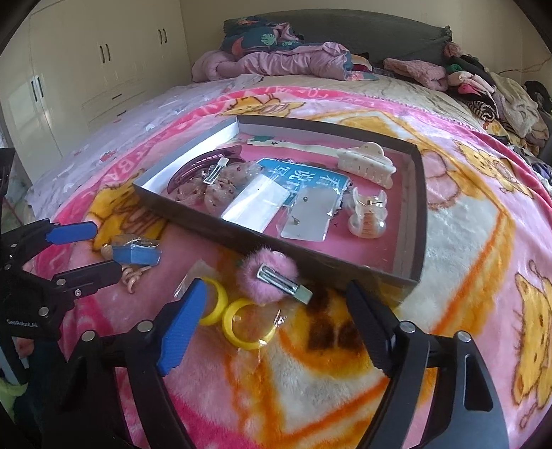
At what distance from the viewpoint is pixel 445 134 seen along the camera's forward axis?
14.98 inches

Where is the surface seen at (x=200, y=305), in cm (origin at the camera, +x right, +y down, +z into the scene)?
(-3.7, 4.0, 9.9)

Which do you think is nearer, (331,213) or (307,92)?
(331,213)

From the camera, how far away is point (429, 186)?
0.238 metres

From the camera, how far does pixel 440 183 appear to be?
0.240 m

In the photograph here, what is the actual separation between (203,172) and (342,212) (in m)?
0.159

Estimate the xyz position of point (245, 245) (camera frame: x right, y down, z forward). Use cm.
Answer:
(-2.4, 1.6, 16.9)

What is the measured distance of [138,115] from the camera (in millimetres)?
776

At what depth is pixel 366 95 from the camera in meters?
0.582

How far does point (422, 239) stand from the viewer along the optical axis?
135 millimetres

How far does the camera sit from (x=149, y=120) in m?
0.600

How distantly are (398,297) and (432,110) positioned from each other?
2.731ft

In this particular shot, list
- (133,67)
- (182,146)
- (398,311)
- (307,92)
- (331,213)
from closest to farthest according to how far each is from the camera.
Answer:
1. (398,311)
2. (331,213)
3. (182,146)
4. (307,92)
5. (133,67)

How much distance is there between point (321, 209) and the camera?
0.194 meters

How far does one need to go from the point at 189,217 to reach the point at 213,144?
0.189m

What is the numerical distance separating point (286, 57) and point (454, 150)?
115.5 cm

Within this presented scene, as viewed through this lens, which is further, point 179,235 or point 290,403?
point 179,235

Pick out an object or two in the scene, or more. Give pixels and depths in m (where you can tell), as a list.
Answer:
- fluffy pink pom-pom clip (269, 277): 0.134 m
- shallow grey cardboard tray (418, 212): 0.167 m
- pink cartoon fleece blanket (474, 241)
